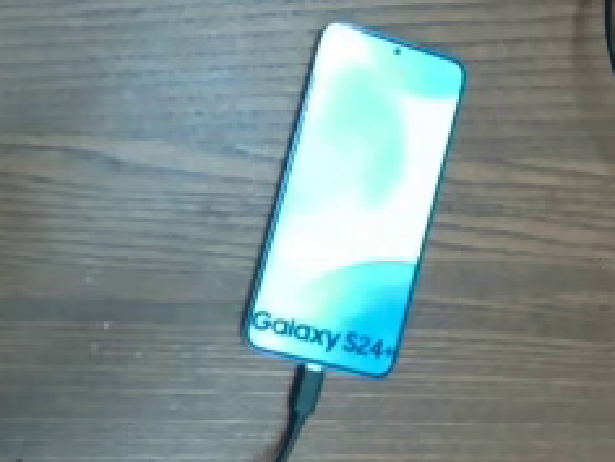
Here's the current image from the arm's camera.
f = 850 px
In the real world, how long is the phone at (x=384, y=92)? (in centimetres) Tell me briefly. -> The estimated length of the phone at (x=384, y=92) is 15.7 centimetres.
